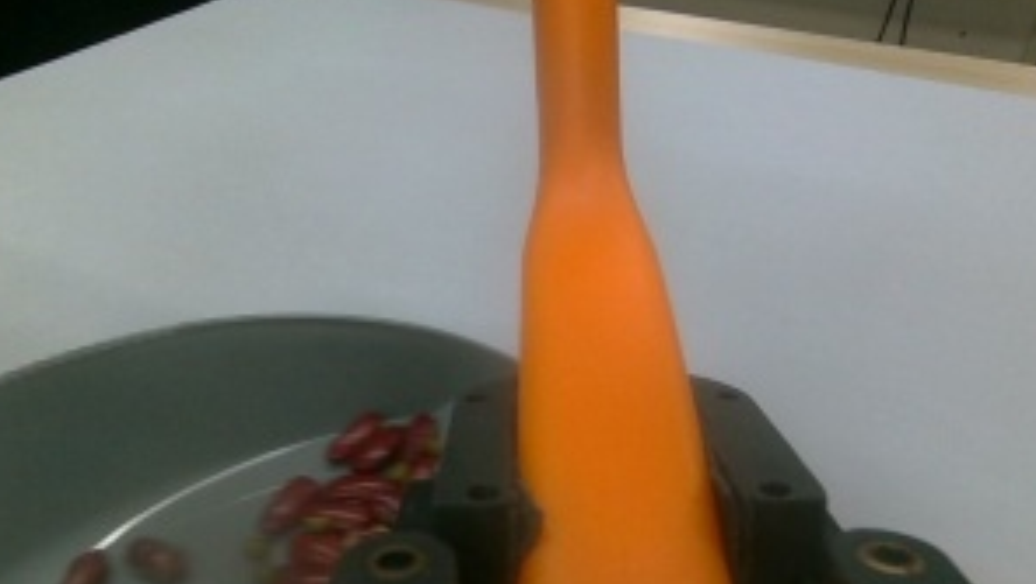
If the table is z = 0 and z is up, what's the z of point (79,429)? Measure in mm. 19
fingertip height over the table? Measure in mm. 55
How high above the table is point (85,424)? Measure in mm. 20
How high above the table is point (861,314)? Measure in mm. 0
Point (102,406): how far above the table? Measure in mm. 22
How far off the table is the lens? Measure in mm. 137
